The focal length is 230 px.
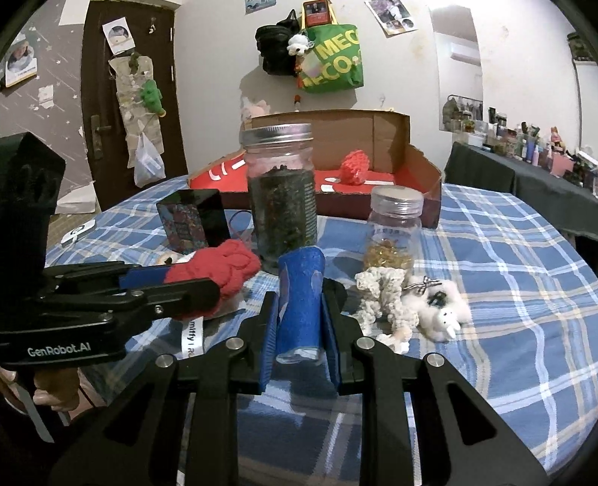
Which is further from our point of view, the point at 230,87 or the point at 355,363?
the point at 230,87

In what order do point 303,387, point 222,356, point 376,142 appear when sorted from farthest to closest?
point 376,142, point 303,387, point 222,356

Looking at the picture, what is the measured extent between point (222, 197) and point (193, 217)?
0.335 feet

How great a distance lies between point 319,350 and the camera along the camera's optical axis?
3.70 inches

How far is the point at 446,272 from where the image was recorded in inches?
7.40

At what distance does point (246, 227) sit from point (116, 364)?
0.220 m

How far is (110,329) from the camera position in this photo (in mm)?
62

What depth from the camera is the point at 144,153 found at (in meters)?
1.072

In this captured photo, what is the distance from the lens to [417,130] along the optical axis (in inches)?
41.98

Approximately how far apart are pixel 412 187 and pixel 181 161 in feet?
5.607

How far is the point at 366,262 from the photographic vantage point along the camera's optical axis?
0.184 meters

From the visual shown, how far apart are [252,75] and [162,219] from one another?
1367mm

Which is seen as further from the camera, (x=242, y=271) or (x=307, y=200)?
(x=307, y=200)

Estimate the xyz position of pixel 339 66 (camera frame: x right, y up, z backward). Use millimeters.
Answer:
(192, 833, -853)

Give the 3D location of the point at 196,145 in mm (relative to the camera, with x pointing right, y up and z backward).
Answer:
(-769, 726, -1511)

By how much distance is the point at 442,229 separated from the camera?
0.843 feet

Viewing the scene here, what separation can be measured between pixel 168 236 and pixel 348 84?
1100 mm

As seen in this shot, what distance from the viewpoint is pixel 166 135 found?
4.378 feet

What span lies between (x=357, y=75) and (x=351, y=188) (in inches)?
35.01

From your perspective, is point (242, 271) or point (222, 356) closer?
point (222, 356)

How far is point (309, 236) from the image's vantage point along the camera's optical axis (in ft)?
0.650

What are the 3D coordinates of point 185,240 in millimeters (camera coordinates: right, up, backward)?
(-126, 2, -237)

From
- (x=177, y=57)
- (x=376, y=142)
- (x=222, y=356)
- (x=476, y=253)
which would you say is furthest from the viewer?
(x=177, y=57)
